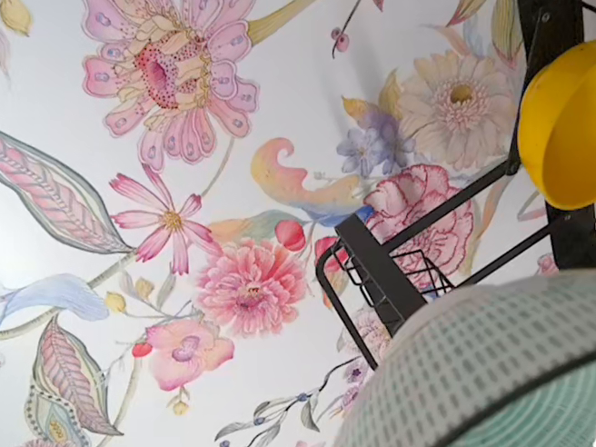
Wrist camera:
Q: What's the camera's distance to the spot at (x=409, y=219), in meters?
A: roughly 0.655 m
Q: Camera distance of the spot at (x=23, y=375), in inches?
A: roughly 22.3 in
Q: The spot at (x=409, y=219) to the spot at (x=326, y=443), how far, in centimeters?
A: roughly 30.2 cm
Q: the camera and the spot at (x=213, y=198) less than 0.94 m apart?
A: yes
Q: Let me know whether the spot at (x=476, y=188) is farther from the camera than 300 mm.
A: yes
